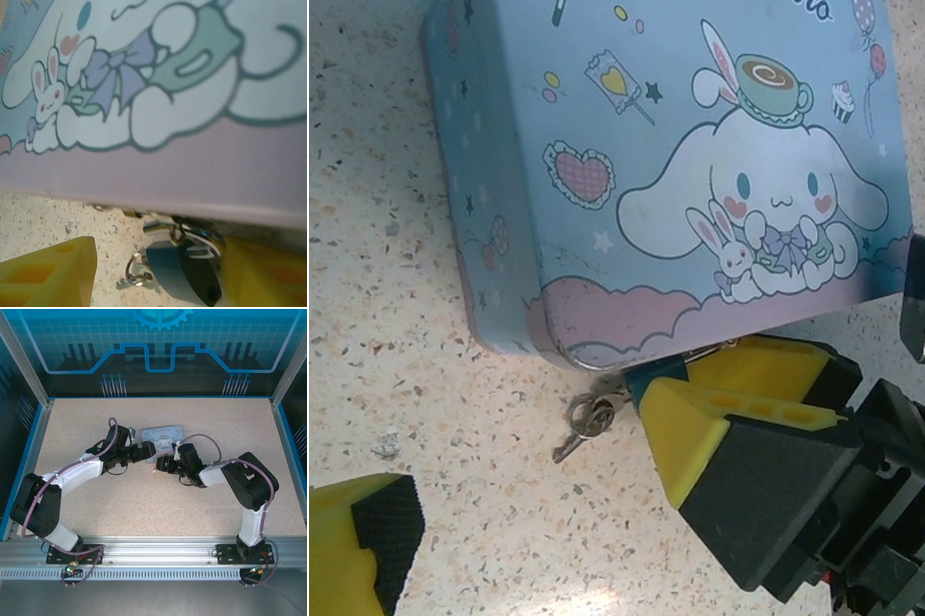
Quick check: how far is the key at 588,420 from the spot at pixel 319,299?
103 millimetres.
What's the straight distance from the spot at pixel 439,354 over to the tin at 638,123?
103 millimetres.
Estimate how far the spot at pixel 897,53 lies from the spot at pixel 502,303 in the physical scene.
354 millimetres.
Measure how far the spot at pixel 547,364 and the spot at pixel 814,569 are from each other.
117 millimetres.
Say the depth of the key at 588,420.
213 millimetres.
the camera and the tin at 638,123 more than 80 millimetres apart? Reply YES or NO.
YES.
